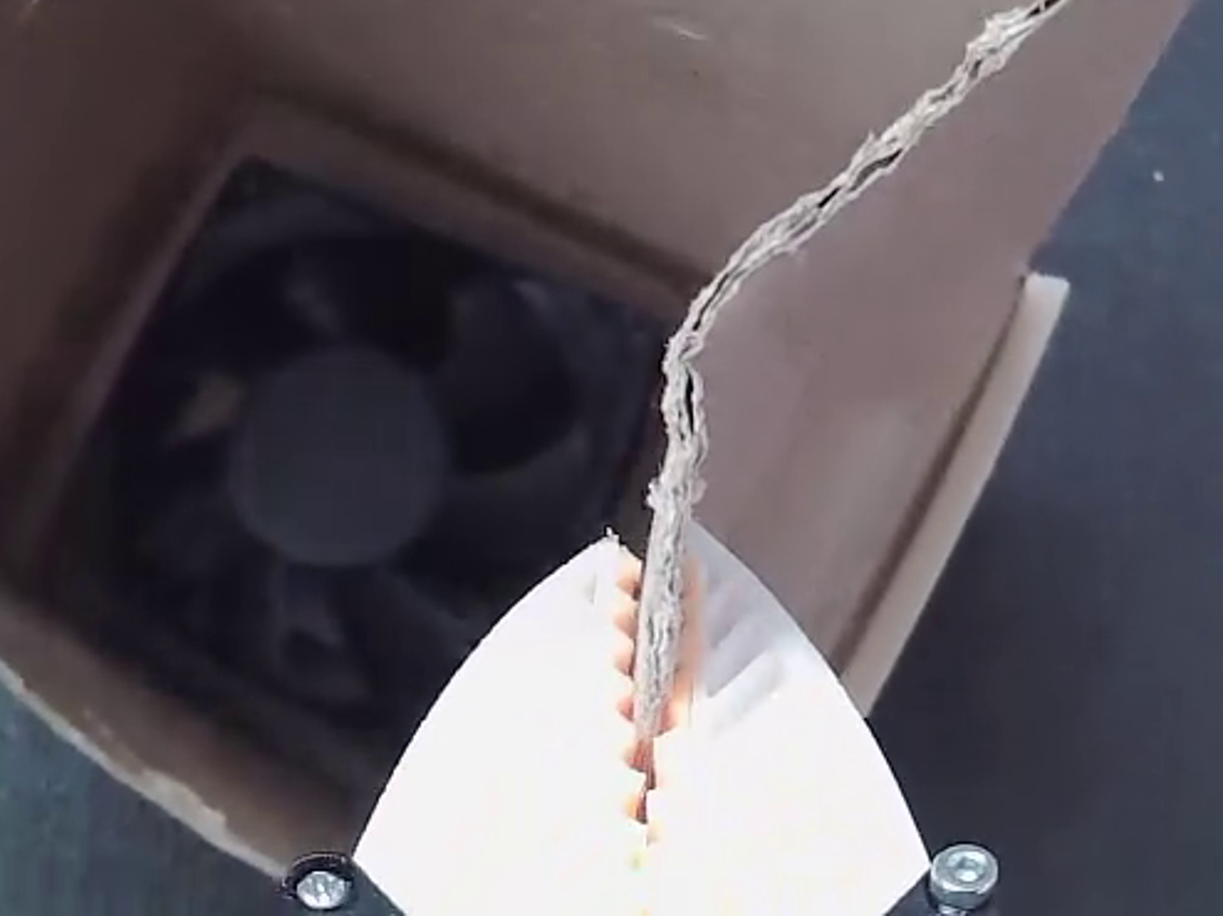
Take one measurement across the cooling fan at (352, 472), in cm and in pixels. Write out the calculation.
Actual size ≈ 10.0 cm
Endpoints: (255, 682), (457, 246)
Size in the image = sqrt((457 - 255)^2 + (682 - 246)^2) = 481 px
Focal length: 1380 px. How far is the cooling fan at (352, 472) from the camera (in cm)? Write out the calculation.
Depth = focal length * actual size / size in the image = 1380 * 10.0 / 481 = 28.7 cm
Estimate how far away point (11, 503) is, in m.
0.266
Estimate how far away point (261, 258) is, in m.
0.286
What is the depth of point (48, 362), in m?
0.266
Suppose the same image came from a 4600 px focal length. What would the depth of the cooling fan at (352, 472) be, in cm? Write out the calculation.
Depth = focal length * actual size / size in the image = 4600 * 10.0 / 481 = 95.6 cm
